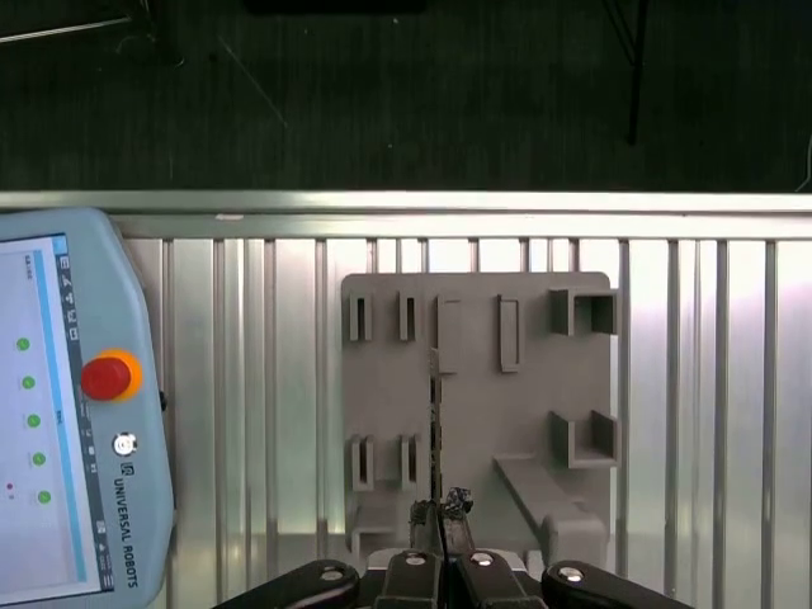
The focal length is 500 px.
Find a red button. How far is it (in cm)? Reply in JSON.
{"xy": [105, 377], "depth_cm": 33.3}
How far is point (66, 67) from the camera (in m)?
1.186
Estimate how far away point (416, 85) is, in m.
1.201
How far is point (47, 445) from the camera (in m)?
0.357
